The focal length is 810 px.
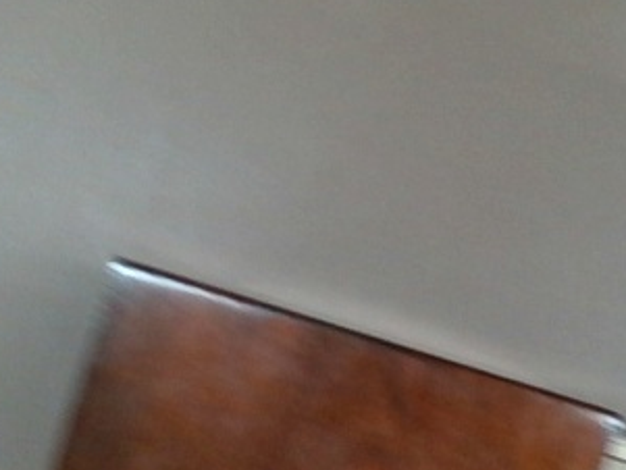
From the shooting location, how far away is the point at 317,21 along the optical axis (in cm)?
62.9

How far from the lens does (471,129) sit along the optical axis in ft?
1.974

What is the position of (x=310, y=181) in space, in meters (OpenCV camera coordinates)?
(0.000, -0.039, 0.614)

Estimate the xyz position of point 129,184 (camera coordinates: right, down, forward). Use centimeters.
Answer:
(-13.9, -3.7, 63.5)

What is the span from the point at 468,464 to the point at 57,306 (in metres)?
0.380

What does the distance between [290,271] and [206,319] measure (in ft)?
0.702

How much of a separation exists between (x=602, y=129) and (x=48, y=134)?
0.421m

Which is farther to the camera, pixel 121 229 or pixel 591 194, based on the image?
pixel 121 229

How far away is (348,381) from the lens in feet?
1.253

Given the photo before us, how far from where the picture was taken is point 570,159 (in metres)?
0.588

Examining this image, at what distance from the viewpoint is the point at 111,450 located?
1.299 feet

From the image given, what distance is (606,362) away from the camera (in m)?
0.566

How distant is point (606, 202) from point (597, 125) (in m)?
0.057

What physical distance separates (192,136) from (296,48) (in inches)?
4.05

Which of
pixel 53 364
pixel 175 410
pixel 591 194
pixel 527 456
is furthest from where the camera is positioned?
pixel 53 364

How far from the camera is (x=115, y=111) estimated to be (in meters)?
0.644

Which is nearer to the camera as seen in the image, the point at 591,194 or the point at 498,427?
the point at 498,427

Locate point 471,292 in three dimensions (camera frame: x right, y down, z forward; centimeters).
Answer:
(11.7, 4.2, 58.6)

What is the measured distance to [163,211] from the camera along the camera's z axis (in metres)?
0.628

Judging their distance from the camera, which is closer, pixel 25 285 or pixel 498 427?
pixel 498 427

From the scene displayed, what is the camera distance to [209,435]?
38.9cm

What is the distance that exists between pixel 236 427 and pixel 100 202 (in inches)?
11.89

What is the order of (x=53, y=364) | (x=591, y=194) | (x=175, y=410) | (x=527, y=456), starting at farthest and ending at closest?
(x=53, y=364) → (x=591, y=194) → (x=175, y=410) → (x=527, y=456)
